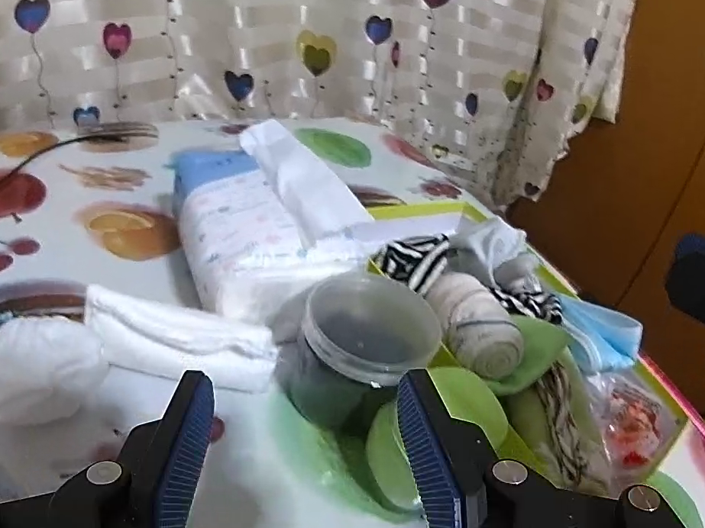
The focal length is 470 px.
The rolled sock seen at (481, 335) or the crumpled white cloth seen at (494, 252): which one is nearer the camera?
the rolled sock
